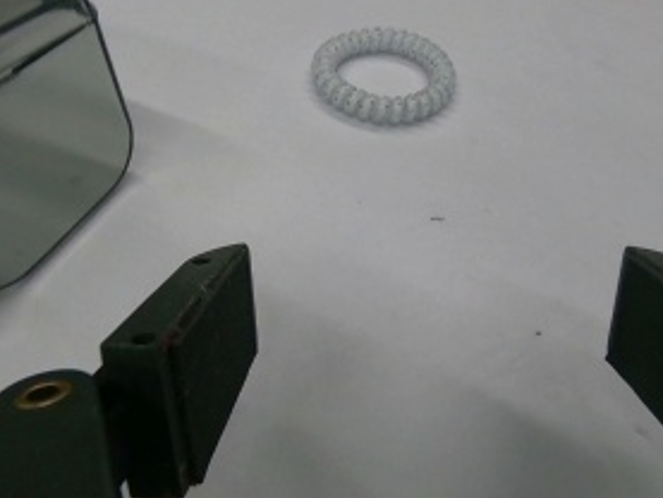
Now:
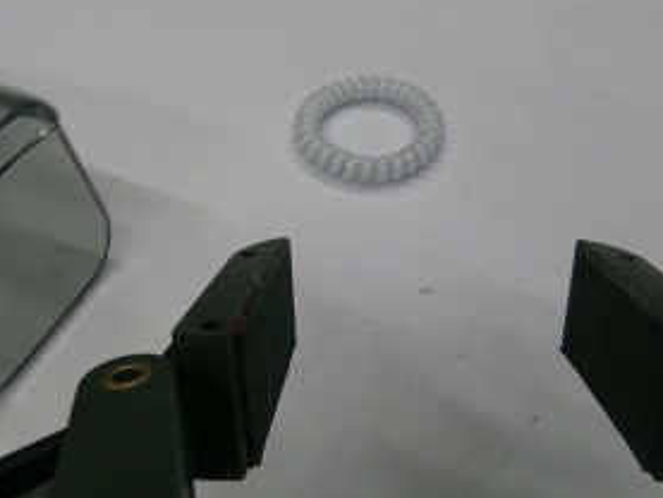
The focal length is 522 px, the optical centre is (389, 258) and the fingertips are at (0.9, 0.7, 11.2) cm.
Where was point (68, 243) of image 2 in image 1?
[87, 156]
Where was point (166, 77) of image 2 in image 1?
[185, 18]
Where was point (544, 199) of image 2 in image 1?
[550, 149]
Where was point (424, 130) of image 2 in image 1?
[437, 78]
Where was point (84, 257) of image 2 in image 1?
[103, 170]
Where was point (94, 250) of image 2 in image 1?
[113, 164]
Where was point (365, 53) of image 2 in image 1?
[380, 10]
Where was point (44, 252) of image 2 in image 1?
[62, 162]
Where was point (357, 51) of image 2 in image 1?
[373, 7]
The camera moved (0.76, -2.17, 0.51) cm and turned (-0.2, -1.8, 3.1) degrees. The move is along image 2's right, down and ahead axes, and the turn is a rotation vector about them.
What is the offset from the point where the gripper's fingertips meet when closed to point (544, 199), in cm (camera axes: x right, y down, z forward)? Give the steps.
Match in image 1: (550, 149)
Lens distortion: small
Without the rotation = (550, 149) rotated by (0.2, 1.8, -3.1) degrees = (562, 137)
Parallax in y = 137 - 199 = -62 px
Pixels from centre = 137 - 258 = -121 px
Depth = (focal length * move down - pixels from centre * move ahead) / parallax = (522 * (-2.17) - (-121) * 0.51) / (-62) = (-1132.74 - (-61.71)) / (-62) = -1071.03 / (-62) = 17.3 cm
Right of the camera = (x - centre x) * depth / focal length = (544 - 389) * 17.3 / 522 = 5.1 cm
Down from the camera = (y - centre y) * depth / focal length = (199 - 258) * 17.3 / 522 = -2.0 cm
From the fingertips = (right, down, depth) - fingertips = (5.1, -2.0, 17.3) - (0.9, 0.7, 11.2) = (4.2, -2.7, 6.1) cm
If I closed now, would that point be between the fingertips? no
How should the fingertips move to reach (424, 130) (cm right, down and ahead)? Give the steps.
Match in image 1: (437, 78)
Lens distortion: small
Without the rotation = (437, 78) rotated by (0.2, 1.8, -3.1) degrees = (444, 73)
Parallax in y = 73 - 130 = -57 px
Pixels from centre = 73 - 258 = -185 px
Depth = (focal length * move down - pixels from centre * move ahead) / parallax = (522 * (-2.17) - (-185) * 0.51) / (-57) = (-1132.74 - (-94.35)) / (-57) = -1038.39 / (-57) = 18.2 cm
Right of the camera = (x - centre x) * depth / focal length = (424 - 389) * 18.2 / 522 = 1.2 cm
Down from the camera = (y - centre y) * depth / focal length = (130 - 258) * 18.2 / 522 = -4.5 cm
From the fingertips = (right, down, depth) - fingertips = (1.2, -4.5, 18.2) - (0.9, 0.7, 11.2) = (0.3, -5.2, 7.0) cm
If I closed now, would that point be between the fingertips? no
